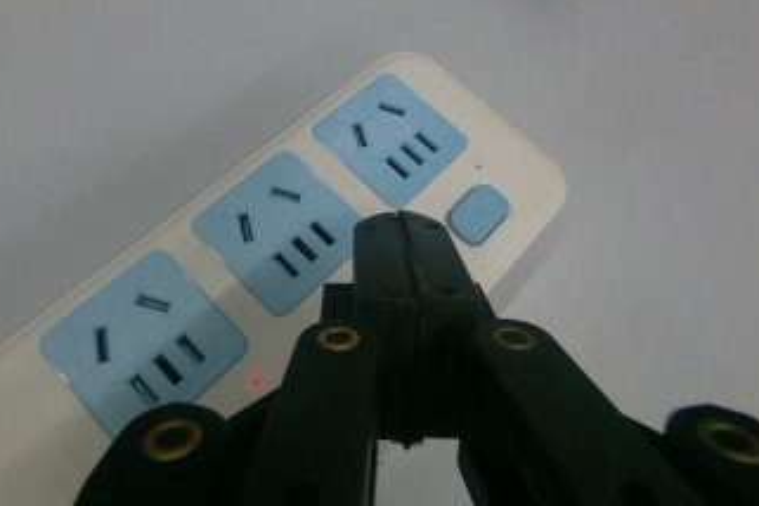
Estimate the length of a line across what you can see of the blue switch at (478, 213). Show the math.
Physical span ≈ 1.3 cm
Endpoints: (462, 197), (495, 230)
Apparent span = √((495 - 462)² + (230 - 197)²) = 47 px
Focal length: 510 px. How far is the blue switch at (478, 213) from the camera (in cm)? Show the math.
Distance from the camera = focal length × physical span / apparent span = 510 × 1.3 / 47 = 14.1 cm
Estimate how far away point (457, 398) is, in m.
0.08
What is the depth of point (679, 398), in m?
0.16
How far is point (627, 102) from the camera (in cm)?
20.3
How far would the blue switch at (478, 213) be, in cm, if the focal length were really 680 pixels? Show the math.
Distance from the camera = focal length × physical span / apparent span = 680 × 1.3 / 47 = 18.8 cm
